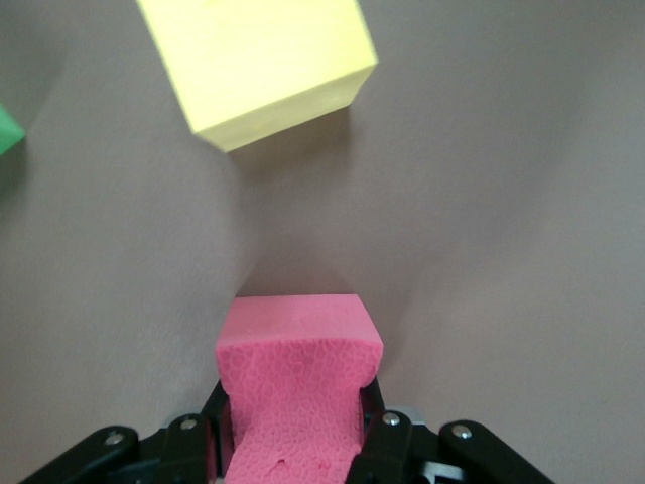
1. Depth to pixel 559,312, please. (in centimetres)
~20.2 cm.
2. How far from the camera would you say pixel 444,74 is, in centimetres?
~17.9 cm.
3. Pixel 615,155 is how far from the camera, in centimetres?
~19.2 cm.
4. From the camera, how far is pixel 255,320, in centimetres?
~14.9 cm.
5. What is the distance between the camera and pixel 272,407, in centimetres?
~13.2 cm.
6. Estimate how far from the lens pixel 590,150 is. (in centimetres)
~19.0 cm.
